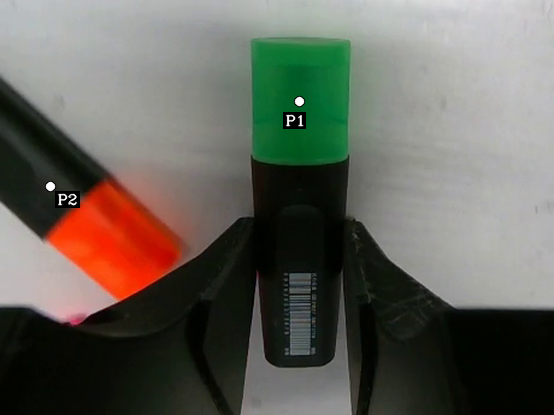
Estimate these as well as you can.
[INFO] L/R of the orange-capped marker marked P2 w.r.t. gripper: left
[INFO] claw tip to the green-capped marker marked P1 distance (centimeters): 5
